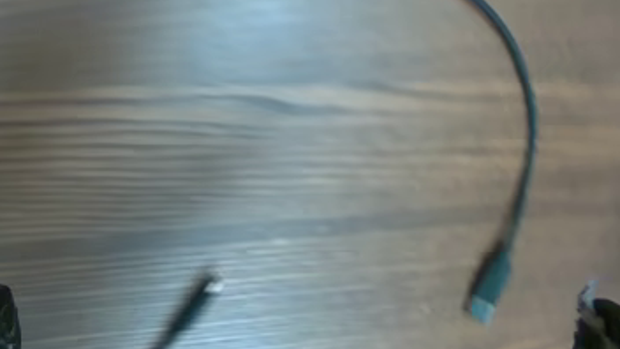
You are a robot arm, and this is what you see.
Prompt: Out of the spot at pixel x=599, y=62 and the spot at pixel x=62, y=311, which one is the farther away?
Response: the spot at pixel x=599, y=62

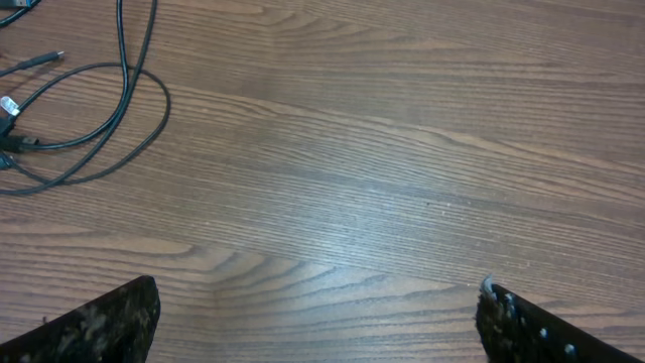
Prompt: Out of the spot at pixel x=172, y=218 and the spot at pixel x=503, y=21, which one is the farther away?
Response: the spot at pixel x=503, y=21

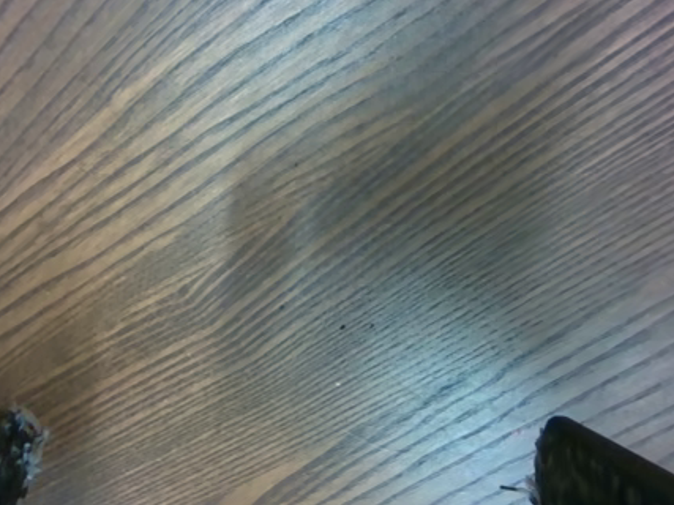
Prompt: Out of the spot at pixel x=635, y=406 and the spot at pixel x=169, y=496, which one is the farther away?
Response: the spot at pixel x=169, y=496

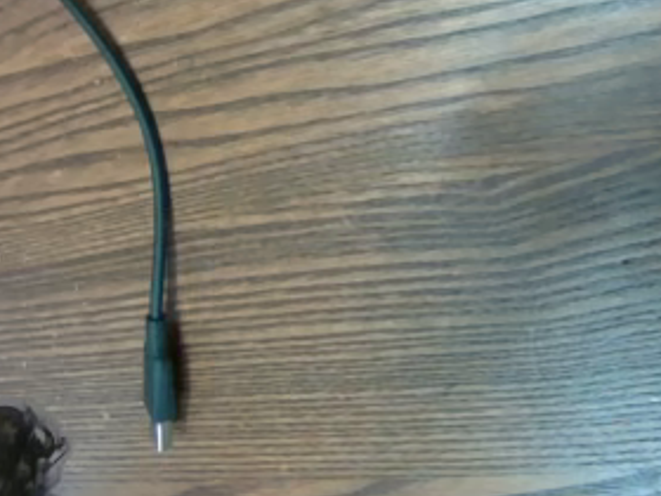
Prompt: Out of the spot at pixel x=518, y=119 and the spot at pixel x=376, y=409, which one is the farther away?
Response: the spot at pixel x=376, y=409

